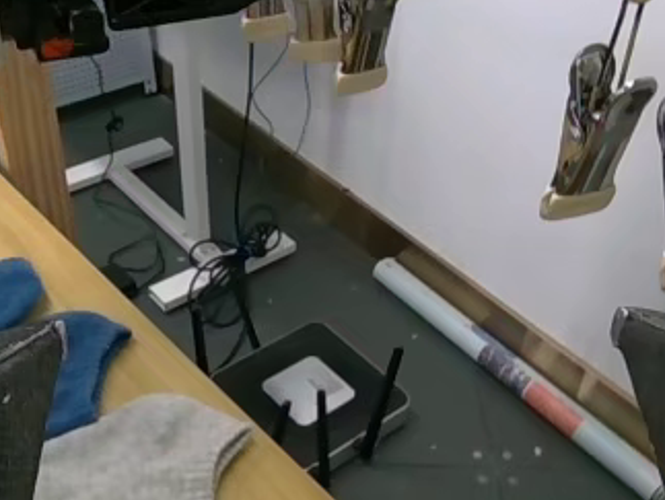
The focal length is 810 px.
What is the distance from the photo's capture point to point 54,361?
100 mm

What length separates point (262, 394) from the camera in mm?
1261

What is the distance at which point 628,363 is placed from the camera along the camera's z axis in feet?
0.353

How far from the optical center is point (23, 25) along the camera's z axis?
294 mm

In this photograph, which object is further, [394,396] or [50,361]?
[394,396]

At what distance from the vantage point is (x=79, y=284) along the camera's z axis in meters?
0.520

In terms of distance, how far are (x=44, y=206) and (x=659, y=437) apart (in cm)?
64.3

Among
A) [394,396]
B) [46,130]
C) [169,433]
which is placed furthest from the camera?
[394,396]

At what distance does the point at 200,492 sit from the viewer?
0.391 metres

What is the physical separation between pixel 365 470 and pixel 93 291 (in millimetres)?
799

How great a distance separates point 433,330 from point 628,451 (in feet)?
1.268

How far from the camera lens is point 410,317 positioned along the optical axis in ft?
4.776

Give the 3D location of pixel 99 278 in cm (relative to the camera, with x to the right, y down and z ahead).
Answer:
(-15.5, 2.0, 52.4)

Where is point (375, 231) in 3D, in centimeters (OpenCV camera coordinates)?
(7.7, -3.2, 152.5)

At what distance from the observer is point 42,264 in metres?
0.535

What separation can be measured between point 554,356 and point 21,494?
1.254 meters

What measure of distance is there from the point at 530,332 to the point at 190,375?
92.9 centimetres

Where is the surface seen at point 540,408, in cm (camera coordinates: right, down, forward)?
(32.2, 24.9, 128.3)

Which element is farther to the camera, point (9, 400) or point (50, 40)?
point (50, 40)

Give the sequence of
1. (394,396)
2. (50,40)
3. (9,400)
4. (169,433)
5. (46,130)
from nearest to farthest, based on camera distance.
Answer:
(9,400) < (50,40) < (169,433) < (46,130) < (394,396)

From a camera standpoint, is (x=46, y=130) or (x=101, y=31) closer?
(x=101, y=31)

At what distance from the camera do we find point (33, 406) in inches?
3.60
